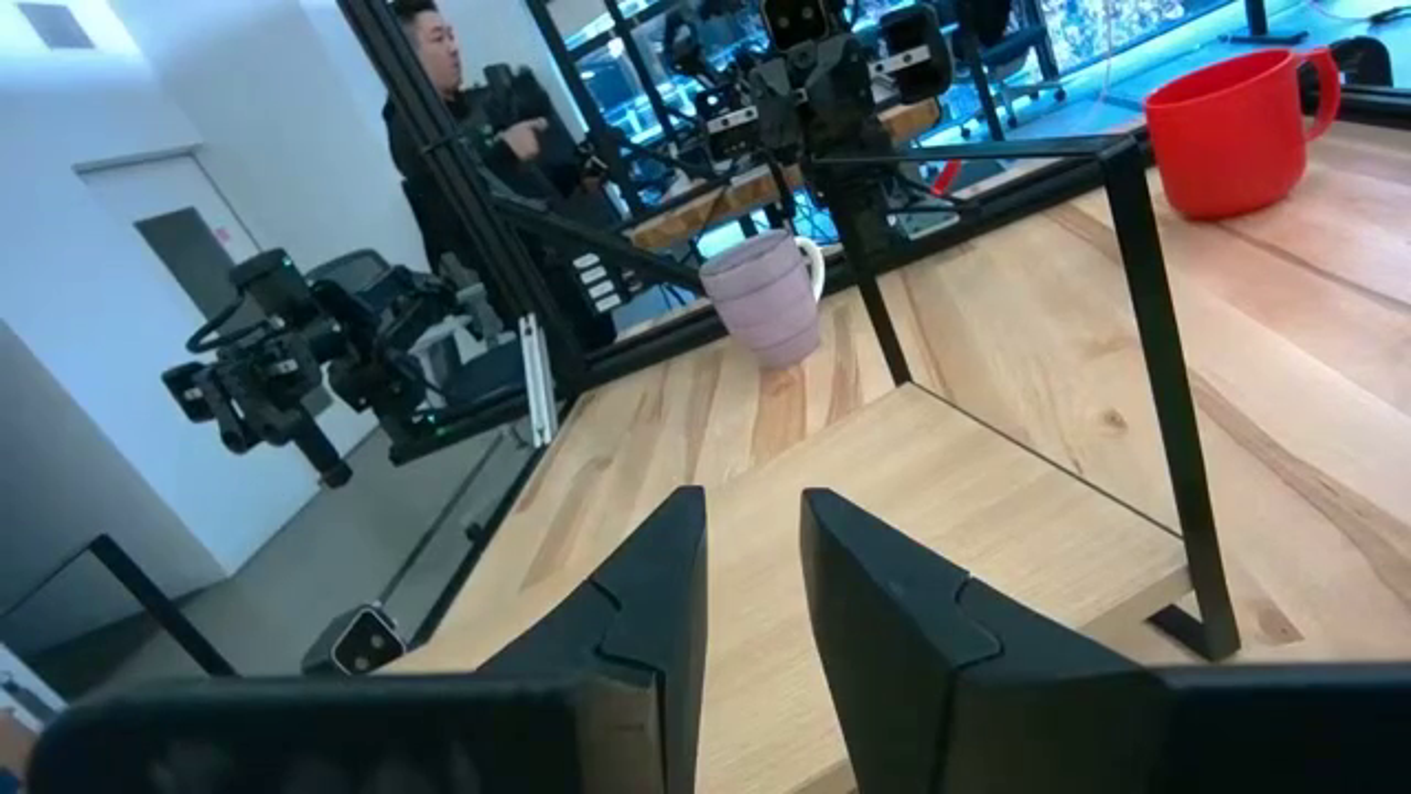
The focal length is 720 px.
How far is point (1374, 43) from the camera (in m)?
0.580
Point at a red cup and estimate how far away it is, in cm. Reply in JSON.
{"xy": [1231, 140], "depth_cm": 47.1}
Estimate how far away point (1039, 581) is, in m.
0.244
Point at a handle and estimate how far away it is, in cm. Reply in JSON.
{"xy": [1330, 80], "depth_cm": 48.8}
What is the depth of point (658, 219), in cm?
179.4
